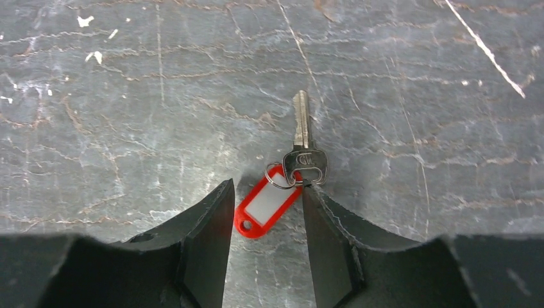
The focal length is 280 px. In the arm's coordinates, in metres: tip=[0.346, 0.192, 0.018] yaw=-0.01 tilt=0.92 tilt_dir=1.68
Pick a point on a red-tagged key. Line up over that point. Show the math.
Red-tagged key: pixel (269, 200)
Where the gripper would land: (269, 185)
Gap right in the picture ~ 0.000 m
Gap up in the picture ~ -0.008 m
Picture right, in the arm's axes = (cos(yaw), sin(yaw)) = (cos(-0.01), sin(-0.01)) = (1.000, -0.010)
Picture up, in the arm's axes = (-sin(yaw), cos(yaw)) = (0.010, 1.000)
Move = gap right * picture right + gap up * picture up = 0.000 * (1.000, -0.010) + (-0.008) * (0.010, 1.000) = (0.000, -0.008) m
Target = tip + move = (0.346, 0.192) + (0.000, -0.008) = (0.346, 0.184) m
Length of the move = sqrt(0.000**2 + (-0.008)**2) = 0.008 m
Lined up to begin with (within 0.02 m)? 0.008 < 0.02, so yes
